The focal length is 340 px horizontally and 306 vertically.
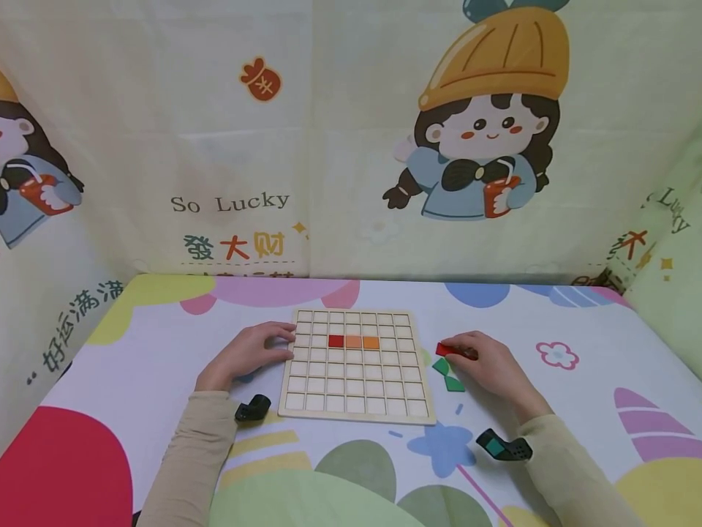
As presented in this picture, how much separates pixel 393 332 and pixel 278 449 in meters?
0.275

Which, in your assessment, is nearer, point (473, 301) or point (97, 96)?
point (97, 96)

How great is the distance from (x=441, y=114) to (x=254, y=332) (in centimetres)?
47.0

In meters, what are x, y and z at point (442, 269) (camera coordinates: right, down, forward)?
(0.190, 0.015, 0.743)

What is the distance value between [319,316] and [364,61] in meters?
0.459

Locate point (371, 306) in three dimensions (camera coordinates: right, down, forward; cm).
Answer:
(3.8, 9.1, 65.1)

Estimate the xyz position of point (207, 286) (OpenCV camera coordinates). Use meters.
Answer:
(-0.298, 0.054, 0.671)

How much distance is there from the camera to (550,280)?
77.6 cm

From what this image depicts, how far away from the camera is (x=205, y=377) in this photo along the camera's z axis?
445 mm

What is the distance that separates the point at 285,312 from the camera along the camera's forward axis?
24.67 inches

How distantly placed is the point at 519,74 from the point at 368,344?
1.645 feet

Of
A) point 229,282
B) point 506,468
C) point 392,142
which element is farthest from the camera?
point 229,282

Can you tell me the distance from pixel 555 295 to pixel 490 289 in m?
0.122

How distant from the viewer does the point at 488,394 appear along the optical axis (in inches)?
19.56

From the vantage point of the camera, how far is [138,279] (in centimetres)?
67.2

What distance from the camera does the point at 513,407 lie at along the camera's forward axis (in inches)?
18.69

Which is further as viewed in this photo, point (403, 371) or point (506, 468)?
point (403, 371)

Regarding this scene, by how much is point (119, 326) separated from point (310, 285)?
36.6cm

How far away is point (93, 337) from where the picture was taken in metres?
0.548

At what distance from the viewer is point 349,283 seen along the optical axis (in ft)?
2.309

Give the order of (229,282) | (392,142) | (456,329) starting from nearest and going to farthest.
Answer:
1. (392,142)
2. (456,329)
3. (229,282)

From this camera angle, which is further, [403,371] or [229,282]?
[229,282]

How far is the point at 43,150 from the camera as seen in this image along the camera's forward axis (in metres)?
0.523
